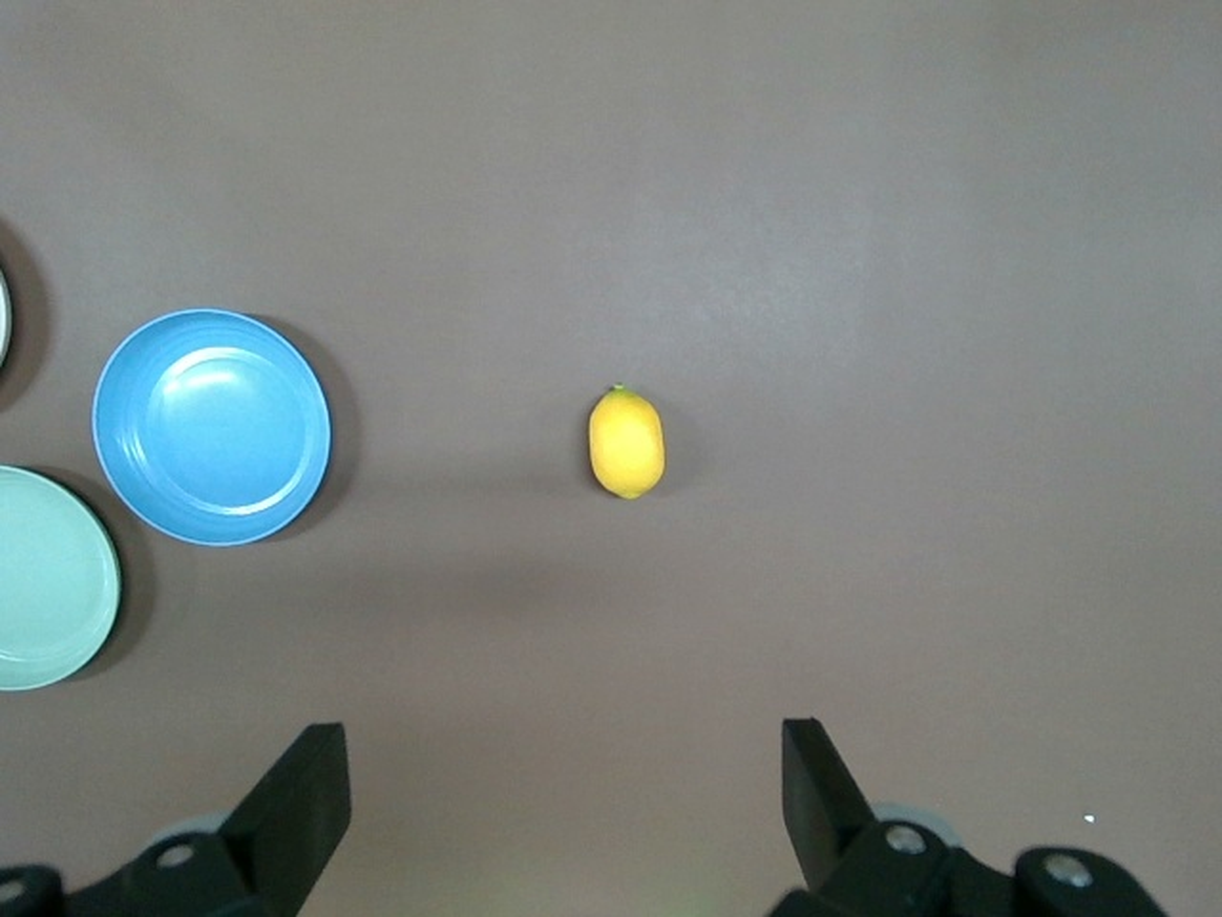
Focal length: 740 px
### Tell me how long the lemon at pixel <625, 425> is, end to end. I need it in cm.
Approx. 8.8 cm

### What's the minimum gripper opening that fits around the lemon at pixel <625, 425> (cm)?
Approx. 5.7 cm

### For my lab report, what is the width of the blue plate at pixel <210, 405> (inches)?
Approx. 7.7 in

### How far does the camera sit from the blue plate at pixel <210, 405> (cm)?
Approx. 62.7 cm

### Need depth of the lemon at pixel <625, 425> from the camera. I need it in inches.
Approx. 22.7 in

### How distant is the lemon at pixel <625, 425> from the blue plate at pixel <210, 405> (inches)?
Approx. 14.1 in

